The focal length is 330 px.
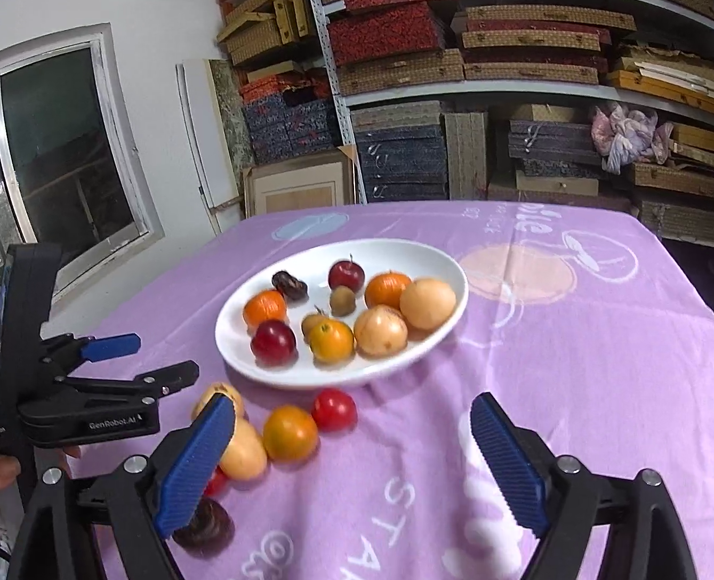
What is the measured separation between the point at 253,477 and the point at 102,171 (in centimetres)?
156.9

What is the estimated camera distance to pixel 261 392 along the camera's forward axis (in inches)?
10.90

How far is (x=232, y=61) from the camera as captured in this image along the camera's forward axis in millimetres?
1380

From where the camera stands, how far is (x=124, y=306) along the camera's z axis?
524 mm

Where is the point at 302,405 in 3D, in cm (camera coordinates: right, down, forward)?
(-4.5, 9.5, 25.5)

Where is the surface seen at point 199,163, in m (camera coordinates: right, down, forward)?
(-0.787, -0.648, 1.435)

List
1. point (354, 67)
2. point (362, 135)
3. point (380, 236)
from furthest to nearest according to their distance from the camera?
point (362, 135), point (354, 67), point (380, 236)

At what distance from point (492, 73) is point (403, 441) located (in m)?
1.280

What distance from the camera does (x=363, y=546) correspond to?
14.7 centimetres

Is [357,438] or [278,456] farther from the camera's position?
[357,438]

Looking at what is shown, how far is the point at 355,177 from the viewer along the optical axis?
139.8 cm

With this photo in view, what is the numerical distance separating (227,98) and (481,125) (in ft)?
4.241

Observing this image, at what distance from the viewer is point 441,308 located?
26.4 centimetres

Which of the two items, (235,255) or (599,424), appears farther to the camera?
(235,255)

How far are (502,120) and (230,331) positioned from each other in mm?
1346

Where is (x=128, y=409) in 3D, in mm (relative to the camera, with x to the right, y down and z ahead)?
(-119, 60, 131)

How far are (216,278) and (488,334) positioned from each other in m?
0.443

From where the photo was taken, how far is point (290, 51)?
1.383 m

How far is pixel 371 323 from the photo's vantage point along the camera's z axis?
26.7 centimetres

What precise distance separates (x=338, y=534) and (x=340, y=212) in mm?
654

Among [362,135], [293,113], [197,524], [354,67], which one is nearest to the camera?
[197,524]

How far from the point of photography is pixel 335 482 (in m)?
0.189

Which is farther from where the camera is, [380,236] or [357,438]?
[380,236]
